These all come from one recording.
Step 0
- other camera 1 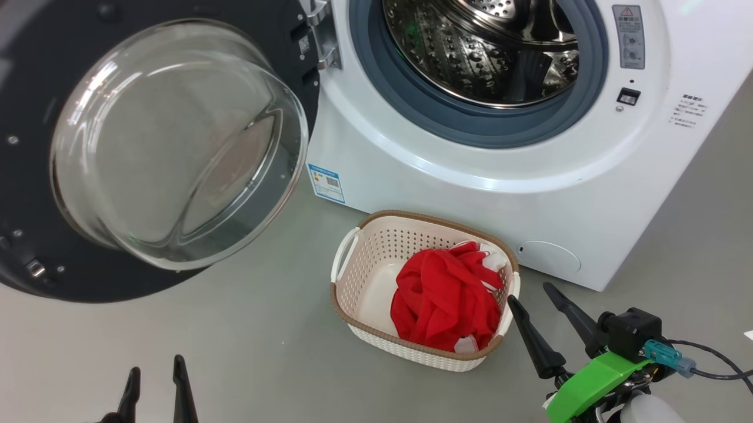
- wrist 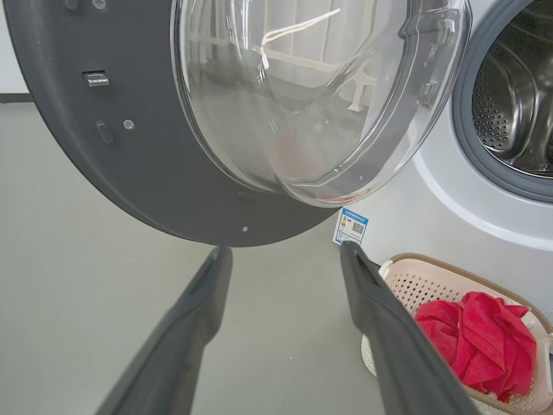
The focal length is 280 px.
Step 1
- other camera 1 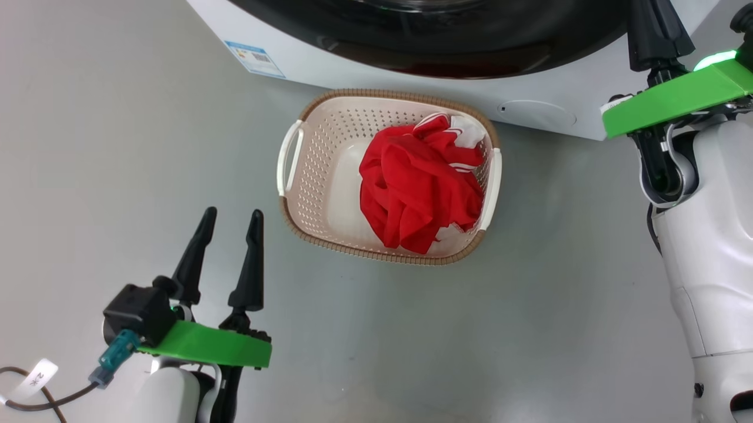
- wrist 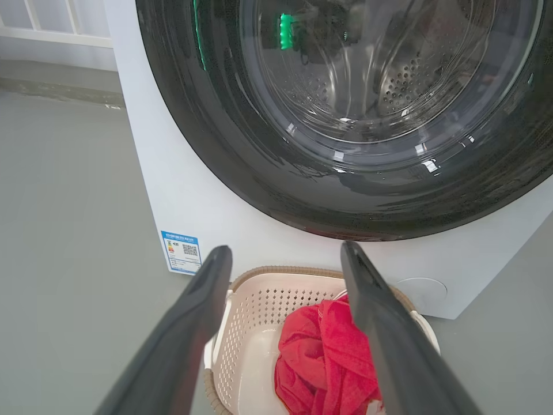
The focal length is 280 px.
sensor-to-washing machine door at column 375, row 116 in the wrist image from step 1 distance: 31.8cm
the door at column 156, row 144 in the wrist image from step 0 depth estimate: 20.8cm
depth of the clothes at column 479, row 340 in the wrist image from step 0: 38.9cm
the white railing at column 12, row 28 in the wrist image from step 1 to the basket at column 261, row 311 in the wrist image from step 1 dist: 146.6cm
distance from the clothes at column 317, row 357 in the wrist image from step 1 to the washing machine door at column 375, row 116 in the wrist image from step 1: 31.7cm
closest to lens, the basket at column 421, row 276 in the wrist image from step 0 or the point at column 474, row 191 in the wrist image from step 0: The point at column 474, row 191 in the wrist image from step 0
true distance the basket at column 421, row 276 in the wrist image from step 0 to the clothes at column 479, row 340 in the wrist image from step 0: 15.2cm
